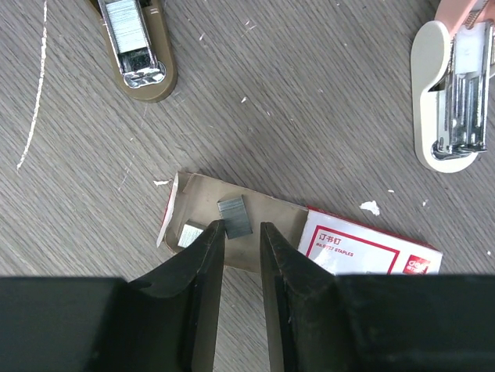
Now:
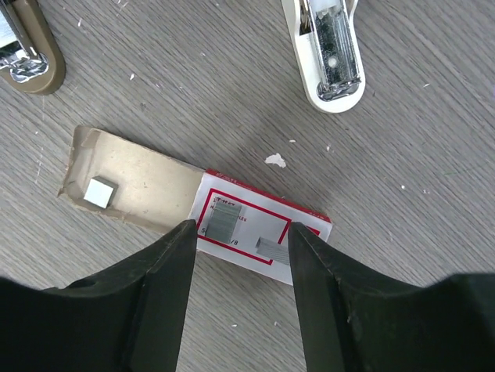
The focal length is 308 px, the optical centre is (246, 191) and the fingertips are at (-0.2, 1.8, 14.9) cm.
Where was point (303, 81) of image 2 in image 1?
[415, 135]
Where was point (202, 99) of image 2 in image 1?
[311, 134]
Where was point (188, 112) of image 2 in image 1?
[293, 145]
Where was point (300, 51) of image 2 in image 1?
[424, 106]
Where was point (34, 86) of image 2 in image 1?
[146, 94]
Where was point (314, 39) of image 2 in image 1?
[442, 98]
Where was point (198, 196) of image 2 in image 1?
[305, 234]
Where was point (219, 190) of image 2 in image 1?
[326, 227]
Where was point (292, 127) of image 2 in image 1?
[393, 177]
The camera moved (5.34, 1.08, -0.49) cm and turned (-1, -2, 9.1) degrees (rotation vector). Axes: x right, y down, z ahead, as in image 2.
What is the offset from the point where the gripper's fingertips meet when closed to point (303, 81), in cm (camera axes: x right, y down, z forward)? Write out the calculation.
Match in image 1: (415, 135)
Lens distortion: small
Without the rotation = (415, 135) rotated by (1, 2, -9.1) degrees = (418, 101)
Parallax in x = 418 - 303 = 115 px
Pixels from centre = 418 - 246 = 172 px
Depth = (focal length * move right - pixels from centre * move ahead) / parallax = (308 * 5.34 - 172 * (-0.49)) / 115 = (1644.72 - (-84.28)) / 115 = 1729 / 115 = 15.0 cm
Right of the camera = (x - centre x) * depth / focal length = (303 - 246) * 15.0 / 308 = 2.8 cm
Down from the camera = (y - centre y) * depth / focal length = (81 - 191) * 15.0 / 308 = -5.4 cm
Offset = (right, down, depth) - fingertips = (2.8, -5.4, 15.0) - (-0.2, 1.8, 14.9) = (3.0, -7.2, 0.1) cm
Would the fingertips close on that exact spot? no
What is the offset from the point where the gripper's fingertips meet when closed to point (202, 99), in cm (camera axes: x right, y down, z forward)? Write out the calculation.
Match in image 1: (311, 134)
Lens distortion: small
Without the rotation = (311, 134) rotated by (1, 2, -9.1) degrees = (312, 117)
Parallax in x = 312 - 202 = 110 px
Pixels from centre = 312 - 246 = 66 px
Depth = (focal length * move right - pixels from centre * move ahead) / parallax = (308 * 5.34 - 66 * (-0.49)) / 110 = (1644.72 - (-32.34)) / 110 = 1677.06 / 110 = 15.2 cm
Right of the camera = (x - centre x) * depth / focal length = (202 - 246) * 15.2 / 308 = -2.2 cm
Down from the camera = (y - centre y) * depth / focal length = (99 - 191) * 15.2 / 308 = -4.5 cm
Offset = (right, down, depth) - fingertips = (-2.2, -4.5, 15.2) - (-0.2, 1.8, 14.9) = (-2.0, -6.3, 0.3) cm
Would the fingertips close on that exact spot? no
